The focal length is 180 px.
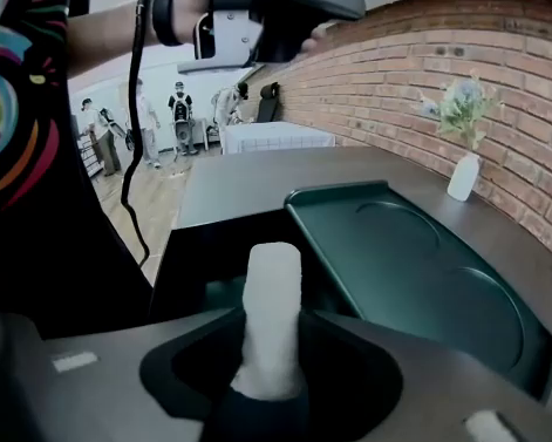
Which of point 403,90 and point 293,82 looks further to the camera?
point 293,82

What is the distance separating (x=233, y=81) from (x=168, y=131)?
6.305 feet

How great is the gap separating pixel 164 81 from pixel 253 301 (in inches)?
191.08

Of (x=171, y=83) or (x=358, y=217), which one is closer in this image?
(x=358, y=217)

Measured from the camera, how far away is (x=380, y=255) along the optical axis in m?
0.12

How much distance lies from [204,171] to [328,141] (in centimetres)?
83.3

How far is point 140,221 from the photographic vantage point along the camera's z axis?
1541mm

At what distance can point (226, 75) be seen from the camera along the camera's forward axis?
3.27 metres

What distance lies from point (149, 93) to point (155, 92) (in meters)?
0.14

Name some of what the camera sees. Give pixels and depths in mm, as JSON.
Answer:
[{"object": "green lid", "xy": [411, 266], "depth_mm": 112}, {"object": "small white cylinder", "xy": [271, 318], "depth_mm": 95}]

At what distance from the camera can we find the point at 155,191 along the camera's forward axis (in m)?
2.07

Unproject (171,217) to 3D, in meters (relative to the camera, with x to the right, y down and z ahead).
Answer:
(-1.027, -0.037, 1.591)

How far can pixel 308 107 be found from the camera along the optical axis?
1.20 m

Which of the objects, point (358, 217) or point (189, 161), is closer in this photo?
point (358, 217)

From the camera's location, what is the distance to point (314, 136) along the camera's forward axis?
3.198ft

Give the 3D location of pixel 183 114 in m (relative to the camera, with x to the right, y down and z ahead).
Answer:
(-2.028, -2.357, 3.289)

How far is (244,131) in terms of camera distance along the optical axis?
104.6 centimetres

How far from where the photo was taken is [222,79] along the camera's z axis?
3.29 meters
